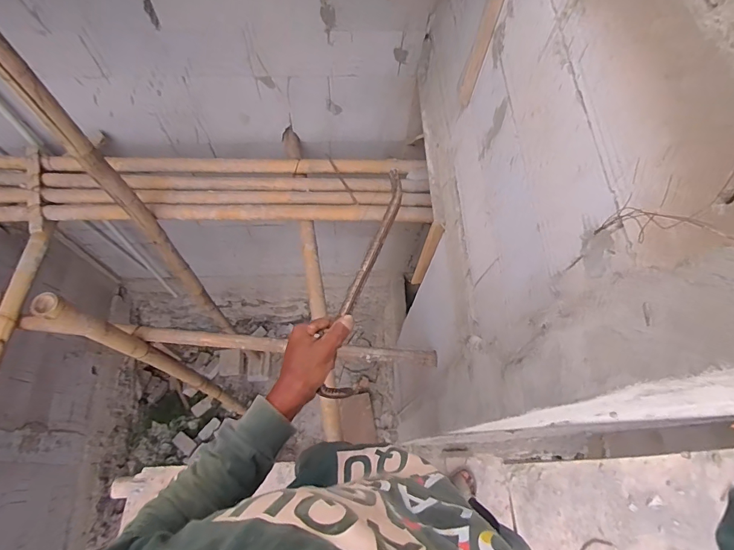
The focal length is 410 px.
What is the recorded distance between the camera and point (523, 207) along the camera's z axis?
841 millimetres

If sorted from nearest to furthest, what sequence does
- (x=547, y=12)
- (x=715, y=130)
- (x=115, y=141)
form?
(x=715, y=130)
(x=547, y=12)
(x=115, y=141)

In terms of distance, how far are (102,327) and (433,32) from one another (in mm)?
1616

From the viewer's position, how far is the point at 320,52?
168.9 centimetres

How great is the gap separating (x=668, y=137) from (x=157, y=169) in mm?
2067

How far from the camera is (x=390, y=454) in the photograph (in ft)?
1.722

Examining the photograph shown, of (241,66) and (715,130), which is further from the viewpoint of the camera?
(241,66)

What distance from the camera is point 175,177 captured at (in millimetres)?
1987

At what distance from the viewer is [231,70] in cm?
173.3

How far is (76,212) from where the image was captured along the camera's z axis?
1.770 metres

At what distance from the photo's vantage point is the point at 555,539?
1.316 m

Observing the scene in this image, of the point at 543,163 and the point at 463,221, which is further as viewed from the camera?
the point at 463,221

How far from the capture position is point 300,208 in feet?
6.003

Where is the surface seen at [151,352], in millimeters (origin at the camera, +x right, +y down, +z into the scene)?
(-921, 331, 1769)

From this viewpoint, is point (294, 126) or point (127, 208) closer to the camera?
point (127, 208)

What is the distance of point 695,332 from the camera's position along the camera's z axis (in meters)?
0.424

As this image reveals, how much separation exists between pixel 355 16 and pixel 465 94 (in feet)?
2.193

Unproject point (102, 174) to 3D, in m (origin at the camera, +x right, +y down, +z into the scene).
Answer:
(-0.884, -0.336, 1.385)

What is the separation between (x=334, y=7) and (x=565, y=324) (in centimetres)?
142.6

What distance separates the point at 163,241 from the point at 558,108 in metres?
1.818

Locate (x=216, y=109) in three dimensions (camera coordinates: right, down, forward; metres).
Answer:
(-0.701, -0.772, 1.930)

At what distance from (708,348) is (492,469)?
1173mm

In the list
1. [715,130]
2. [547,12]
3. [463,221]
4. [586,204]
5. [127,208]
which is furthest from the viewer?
[127,208]
